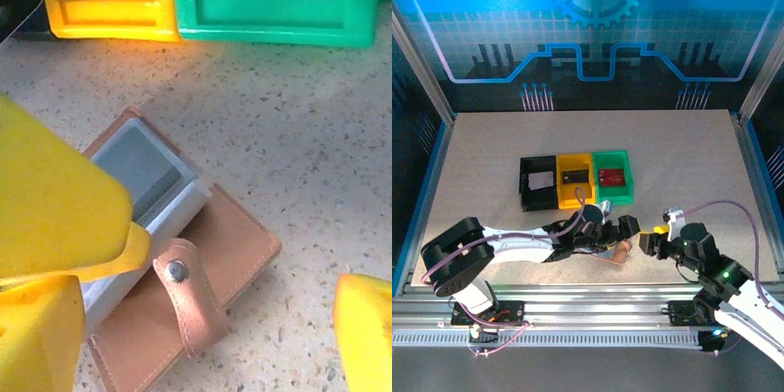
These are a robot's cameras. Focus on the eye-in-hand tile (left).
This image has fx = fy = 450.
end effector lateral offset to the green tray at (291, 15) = Right: 4.7 cm
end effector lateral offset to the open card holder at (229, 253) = Right: 1.1 cm
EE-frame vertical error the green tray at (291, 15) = Up: 2.2 cm
